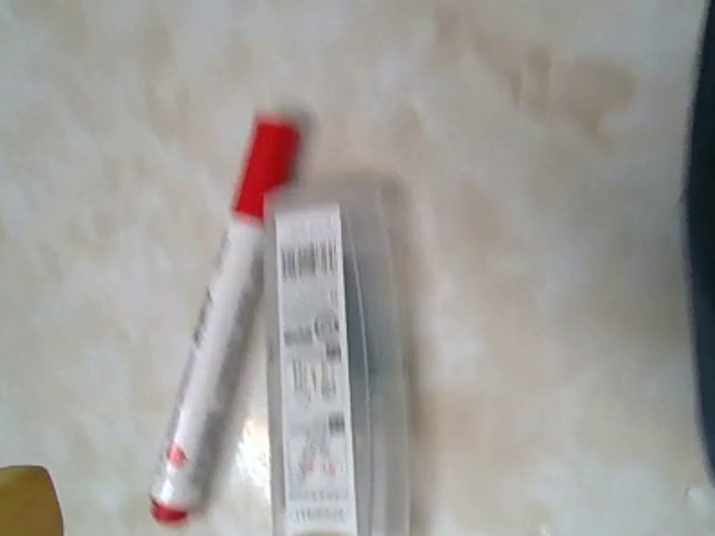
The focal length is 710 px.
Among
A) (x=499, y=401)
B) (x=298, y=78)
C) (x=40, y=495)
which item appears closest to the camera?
(x=40, y=495)

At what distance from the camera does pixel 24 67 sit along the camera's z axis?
33.1 centimetres

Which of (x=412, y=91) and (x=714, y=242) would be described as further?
(x=412, y=91)

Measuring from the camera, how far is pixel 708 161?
0.158 metres

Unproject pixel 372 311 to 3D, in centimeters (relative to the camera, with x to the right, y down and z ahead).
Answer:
(0.5, 1.3, 22.4)

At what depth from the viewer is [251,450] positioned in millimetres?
253

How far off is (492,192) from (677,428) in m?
0.091

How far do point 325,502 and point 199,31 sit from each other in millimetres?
191

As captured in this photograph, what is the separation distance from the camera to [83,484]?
280 millimetres

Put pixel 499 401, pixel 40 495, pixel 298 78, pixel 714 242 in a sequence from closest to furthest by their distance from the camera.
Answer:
pixel 40 495
pixel 714 242
pixel 499 401
pixel 298 78

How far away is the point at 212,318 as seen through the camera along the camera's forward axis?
0.253 metres

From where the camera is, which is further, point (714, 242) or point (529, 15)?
point (529, 15)

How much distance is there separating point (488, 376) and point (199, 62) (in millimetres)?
171

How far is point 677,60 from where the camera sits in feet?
0.697

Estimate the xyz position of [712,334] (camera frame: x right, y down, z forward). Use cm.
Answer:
(7.9, 1.5, 15.4)

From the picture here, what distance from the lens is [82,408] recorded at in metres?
0.286

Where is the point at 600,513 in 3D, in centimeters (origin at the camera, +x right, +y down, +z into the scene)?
(7.0, 7.1, 20.4)

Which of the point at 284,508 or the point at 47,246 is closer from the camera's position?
the point at 284,508

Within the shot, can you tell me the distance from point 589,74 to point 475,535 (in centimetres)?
14.9

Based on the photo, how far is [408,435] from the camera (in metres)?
0.230

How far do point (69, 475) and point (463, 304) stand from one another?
0.169 meters

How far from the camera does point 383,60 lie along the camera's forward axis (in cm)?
25.5

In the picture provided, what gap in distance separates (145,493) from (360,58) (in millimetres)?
178
